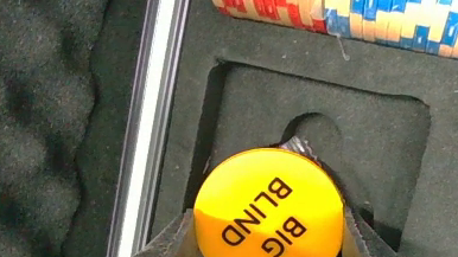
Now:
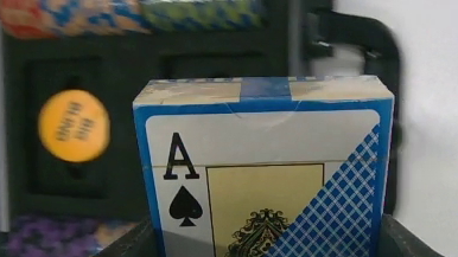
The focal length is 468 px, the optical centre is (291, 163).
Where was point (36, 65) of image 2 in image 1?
[235, 72]
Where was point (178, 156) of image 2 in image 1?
moved
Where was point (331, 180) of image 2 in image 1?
out of view
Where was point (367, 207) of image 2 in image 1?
moved
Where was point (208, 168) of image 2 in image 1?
out of view
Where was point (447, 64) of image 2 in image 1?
out of view
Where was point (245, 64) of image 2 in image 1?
out of view
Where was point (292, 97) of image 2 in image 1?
out of view
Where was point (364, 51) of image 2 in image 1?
out of view
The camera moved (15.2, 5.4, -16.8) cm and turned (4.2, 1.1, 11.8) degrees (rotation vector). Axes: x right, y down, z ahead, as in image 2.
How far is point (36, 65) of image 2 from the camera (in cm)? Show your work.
In image 1: (235, 72)
Lens distortion: small
With the camera's turn undone = (235, 72) rotated by (-4.2, -1.1, -11.8) degrees = (213, 121)
Shift in x = 213 − 36 = 177 px
Pixels from centre = 213 − 291 = -78 px
Depth = (focal length × move right − pixels from centre × move ahead) / shift = (468 × 15.2 − (-78) × (-16.8)) / 177 = (7113.6 − 1310.4) / 177 = 5803.2 / 177 = 32.8 cm
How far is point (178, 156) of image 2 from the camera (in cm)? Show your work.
In image 1: it moved, so can't triangulate
Depth ≈ 12.1 cm
